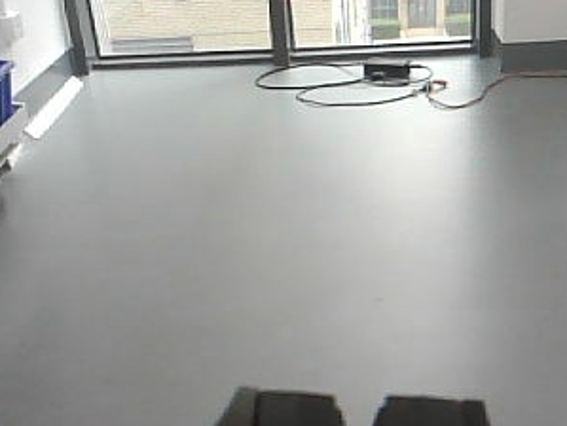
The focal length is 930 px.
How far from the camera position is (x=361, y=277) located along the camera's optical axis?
6.955 feet

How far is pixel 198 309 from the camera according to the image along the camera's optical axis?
204.4 centimetres

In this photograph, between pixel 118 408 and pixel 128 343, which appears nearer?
pixel 118 408

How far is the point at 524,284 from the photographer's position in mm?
2014

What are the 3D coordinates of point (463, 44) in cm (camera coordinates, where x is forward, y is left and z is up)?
(381.6, -74.1, 69.1)

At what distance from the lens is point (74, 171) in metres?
2.929

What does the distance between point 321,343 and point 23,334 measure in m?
0.643

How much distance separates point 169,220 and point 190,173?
1.157 feet

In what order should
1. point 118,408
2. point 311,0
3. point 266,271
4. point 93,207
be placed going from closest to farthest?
point 118,408 → point 266,271 → point 93,207 → point 311,0

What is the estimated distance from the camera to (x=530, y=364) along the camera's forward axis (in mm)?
1731

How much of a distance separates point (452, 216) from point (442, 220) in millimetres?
36

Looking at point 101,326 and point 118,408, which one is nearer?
point 118,408

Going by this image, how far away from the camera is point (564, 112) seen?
3042 mm

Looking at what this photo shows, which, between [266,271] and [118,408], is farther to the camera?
[266,271]

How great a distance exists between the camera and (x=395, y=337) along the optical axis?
1.861m

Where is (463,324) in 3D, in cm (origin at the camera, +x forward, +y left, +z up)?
(188.4, -37.1, -22.9)

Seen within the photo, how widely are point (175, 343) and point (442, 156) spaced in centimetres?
118.2

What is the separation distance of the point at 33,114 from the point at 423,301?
1.959 meters

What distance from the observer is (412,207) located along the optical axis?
244.8 centimetres

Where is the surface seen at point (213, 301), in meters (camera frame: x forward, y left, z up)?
(2.066, 0.152, -0.197)

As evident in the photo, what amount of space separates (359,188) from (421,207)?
229 millimetres

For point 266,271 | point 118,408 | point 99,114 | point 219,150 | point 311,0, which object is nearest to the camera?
point 118,408

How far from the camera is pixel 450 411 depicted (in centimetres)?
12.3
